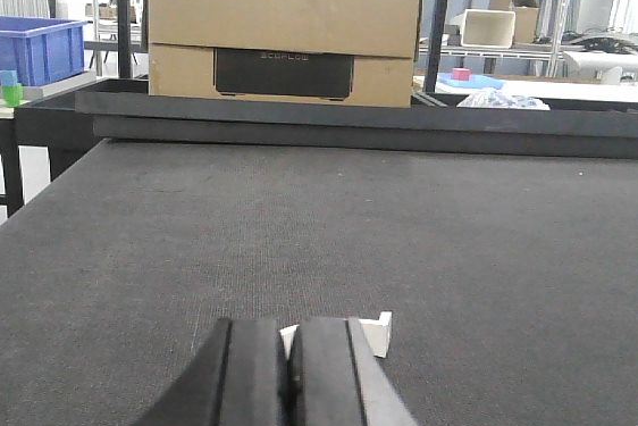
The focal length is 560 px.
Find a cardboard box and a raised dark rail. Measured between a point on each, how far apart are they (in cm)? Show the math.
Cardboard box: pixel (280, 33), depth: about 93.1 cm
Raised dark rail: pixel (382, 123), depth: about 95.2 cm
Offset across the image: about 22.5 cm
Depth offset = 95.2 - 93.1 = 2.1 cm
Distance = sqrt(offset across the image^2 + depth offset^2) = sqrt(22.5^2 + 2.1^2) = 22.6 cm
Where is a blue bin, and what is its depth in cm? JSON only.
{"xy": [7, 49], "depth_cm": 141.6}
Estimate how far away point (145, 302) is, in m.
0.453
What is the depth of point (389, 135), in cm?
96.8
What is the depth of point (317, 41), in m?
0.938
